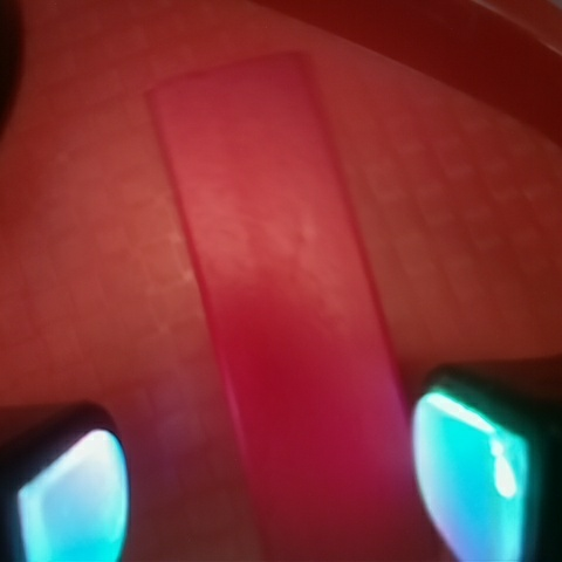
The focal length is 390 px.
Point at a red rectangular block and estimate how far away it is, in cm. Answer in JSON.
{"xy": [294, 316], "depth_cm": 8.1}
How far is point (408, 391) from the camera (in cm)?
8.0
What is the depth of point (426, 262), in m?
0.08
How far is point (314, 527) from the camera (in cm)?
7.9
